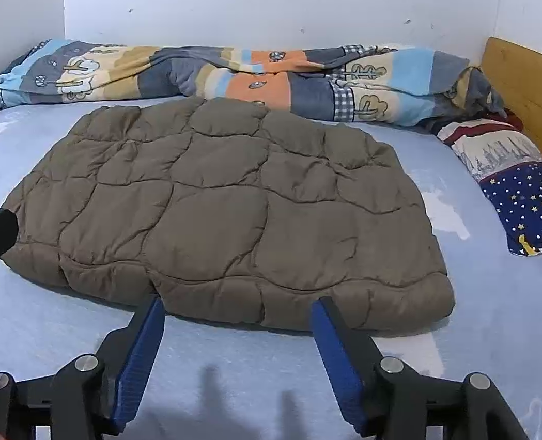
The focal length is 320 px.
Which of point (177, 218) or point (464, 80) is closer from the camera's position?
point (177, 218)

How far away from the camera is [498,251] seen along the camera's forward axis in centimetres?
45.8

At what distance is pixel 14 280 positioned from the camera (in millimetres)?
284

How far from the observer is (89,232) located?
0.876 ft

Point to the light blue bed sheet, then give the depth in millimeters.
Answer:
[47,327], 255 millimeters

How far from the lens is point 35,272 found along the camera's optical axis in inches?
10.30

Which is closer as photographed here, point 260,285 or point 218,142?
point 260,285

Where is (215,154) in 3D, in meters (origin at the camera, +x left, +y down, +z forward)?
(0.061, -0.073, 0.348)

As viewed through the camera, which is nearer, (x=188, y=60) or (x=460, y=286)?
(x=460, y=286)

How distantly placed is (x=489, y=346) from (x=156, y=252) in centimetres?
39.4

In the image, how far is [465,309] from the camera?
0.349 m

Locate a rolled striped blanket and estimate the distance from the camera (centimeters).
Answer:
[243, 79], 79.8 centimeters

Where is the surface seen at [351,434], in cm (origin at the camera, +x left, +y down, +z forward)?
(-7.6, 18.6, 22.7)

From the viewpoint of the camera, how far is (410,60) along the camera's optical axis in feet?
2.576

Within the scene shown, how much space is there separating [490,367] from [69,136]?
25.31 inches

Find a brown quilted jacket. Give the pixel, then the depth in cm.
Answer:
(227, 213), 29.3 cm

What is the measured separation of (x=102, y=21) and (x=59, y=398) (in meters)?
1.527

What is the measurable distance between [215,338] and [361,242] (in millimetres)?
171

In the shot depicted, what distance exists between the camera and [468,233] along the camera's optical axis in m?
0.488

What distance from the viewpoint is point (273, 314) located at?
274 mm
